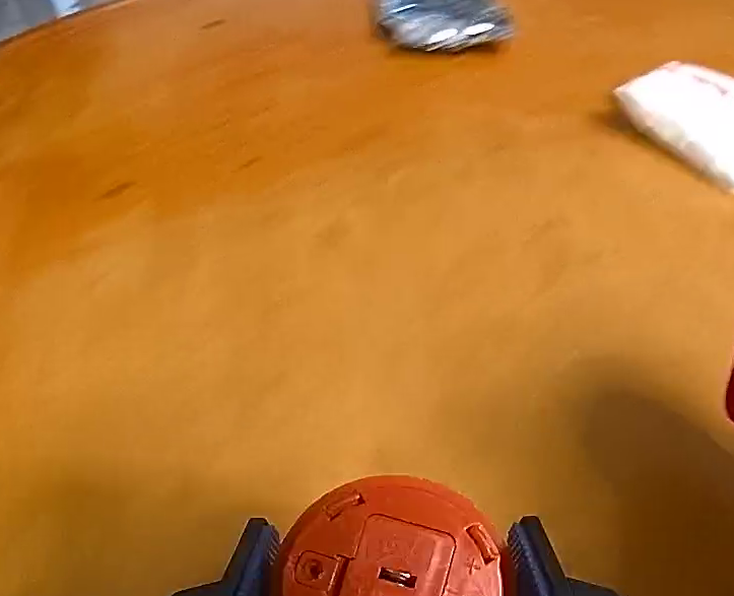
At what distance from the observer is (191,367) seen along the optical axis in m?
0.23

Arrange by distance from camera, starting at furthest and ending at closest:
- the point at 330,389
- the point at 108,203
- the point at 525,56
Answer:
the point at 525,56
the point at 108,203
the point at 330,389

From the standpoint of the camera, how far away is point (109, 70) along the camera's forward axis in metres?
0.40

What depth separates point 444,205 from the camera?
0.27m

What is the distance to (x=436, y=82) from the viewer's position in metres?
0.34

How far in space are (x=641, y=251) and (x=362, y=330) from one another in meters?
0.12

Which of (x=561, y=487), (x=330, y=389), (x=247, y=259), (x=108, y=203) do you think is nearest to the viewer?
(x=561, y=487)

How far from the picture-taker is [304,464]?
0.656 feet

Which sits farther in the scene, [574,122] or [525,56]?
[525,56]

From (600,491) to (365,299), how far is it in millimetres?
112

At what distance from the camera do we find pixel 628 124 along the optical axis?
0.31 m

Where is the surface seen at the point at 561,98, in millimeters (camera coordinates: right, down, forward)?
(105, -113, 326)

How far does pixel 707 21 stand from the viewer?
40.4 centimetres

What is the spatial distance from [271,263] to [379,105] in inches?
4.81

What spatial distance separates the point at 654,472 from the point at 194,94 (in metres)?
0.32

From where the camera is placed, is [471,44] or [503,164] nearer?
[503,164]

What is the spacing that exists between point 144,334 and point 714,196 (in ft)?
0.88

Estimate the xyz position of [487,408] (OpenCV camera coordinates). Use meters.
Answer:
(0.041, 0.037, 0.208)

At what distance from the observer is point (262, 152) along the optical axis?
0.31 meters

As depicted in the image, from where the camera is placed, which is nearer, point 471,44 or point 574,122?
point 574,122

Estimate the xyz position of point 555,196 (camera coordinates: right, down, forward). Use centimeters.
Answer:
(8.4, -4.8, 27.4)

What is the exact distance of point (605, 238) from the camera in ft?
0.84
